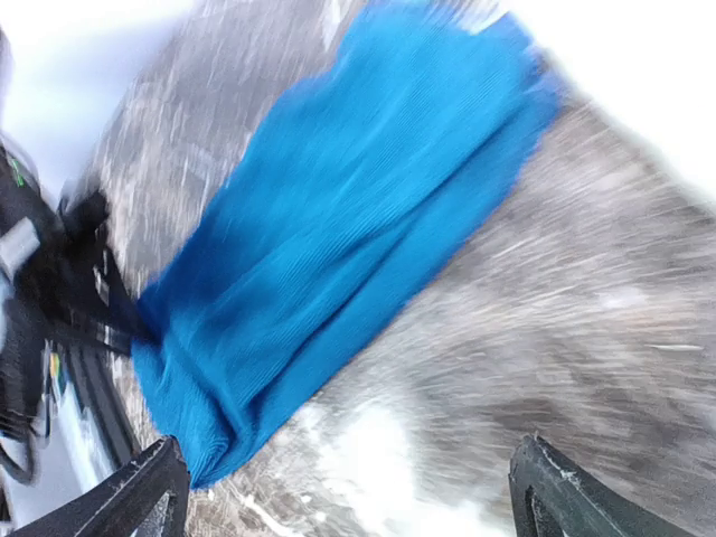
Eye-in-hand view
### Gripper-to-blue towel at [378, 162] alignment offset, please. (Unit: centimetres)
1.3cm to the right and 5.8cm up

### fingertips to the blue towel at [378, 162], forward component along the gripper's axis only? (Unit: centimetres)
11.0cm

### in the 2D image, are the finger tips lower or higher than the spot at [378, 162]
lower

